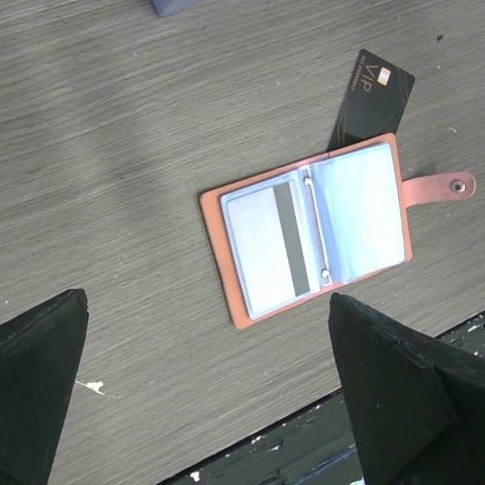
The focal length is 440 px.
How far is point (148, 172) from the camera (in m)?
0.280
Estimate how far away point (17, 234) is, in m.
0.263
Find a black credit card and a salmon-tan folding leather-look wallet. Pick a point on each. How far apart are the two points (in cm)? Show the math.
Black credit card: pixel (379, 83), depth ~ 31.9 cm
Salmon-tan folding leather-look wallet: pixel (307, 221), depth ~ 31.7 cm
Offset in the image plane ~ 11.5 cm
Depth offset = 31.9 - 31.7 = 0.2 cm
Total distance = sqrt(offset in the image plane**2 + depth offset**2) = sqrt(11.5**2 + 0.2**2) = 11.5 cm
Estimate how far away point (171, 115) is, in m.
0.277
